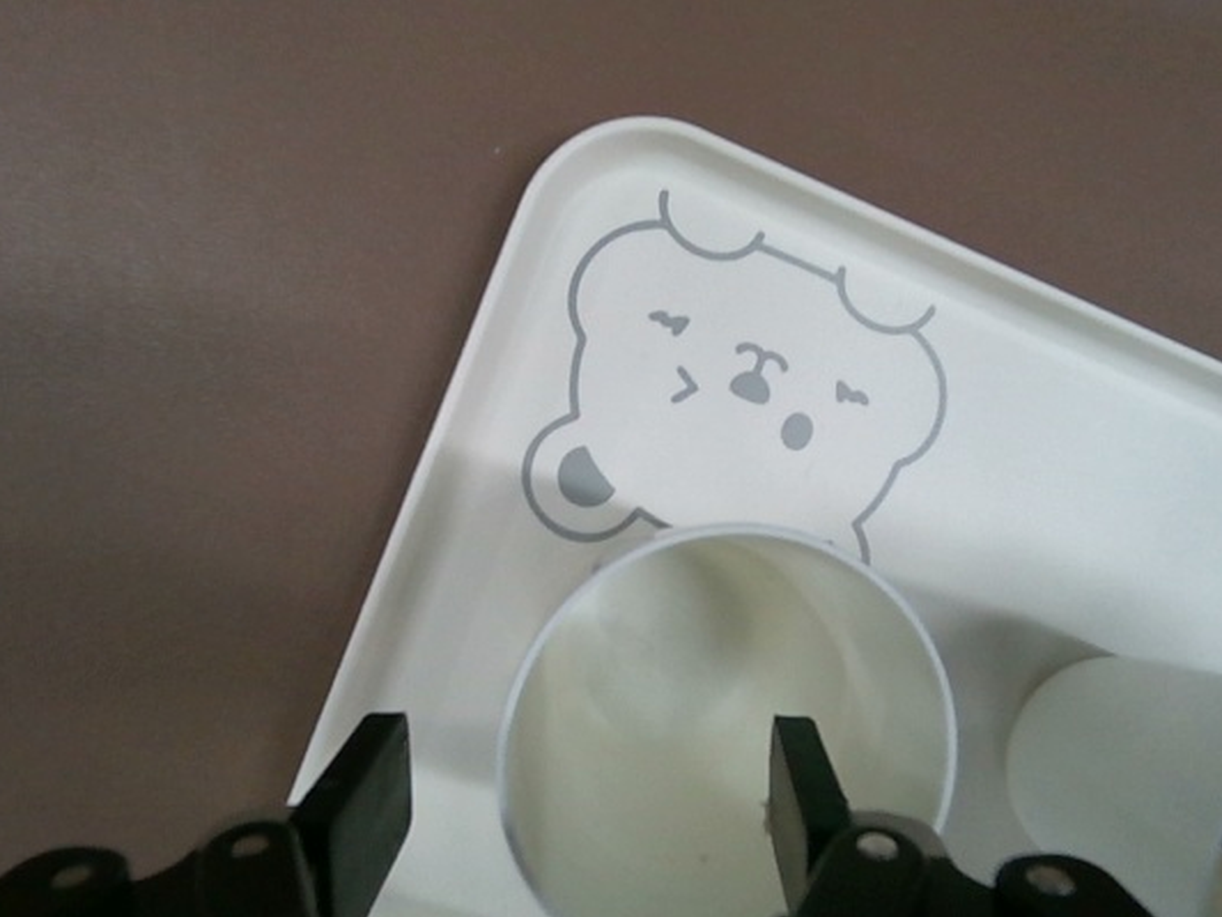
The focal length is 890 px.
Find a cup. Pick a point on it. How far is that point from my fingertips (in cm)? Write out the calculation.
Where the fingertips would meet: at (587, 785), depth ≈ 16.4 cm
Cup: at (653, 686), depth ≈ 22.2 cm
Ahead = object depth - fingertip depth = 22.2 - 16.4 = 5.8 cm
Right of the fingertips ≈ 1.3 cm
Down from the fingertips ≈ -0.3 cm
Straight-line distance = √(ahead² + right² + down²) = √(5.8² + 1.3² + (-0.3)²) = 6.0 cm
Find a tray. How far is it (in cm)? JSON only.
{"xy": [715, 341], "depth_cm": 22.6}
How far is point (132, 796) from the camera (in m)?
0.212
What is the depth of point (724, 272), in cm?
22.6
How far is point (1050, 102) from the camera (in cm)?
24.1
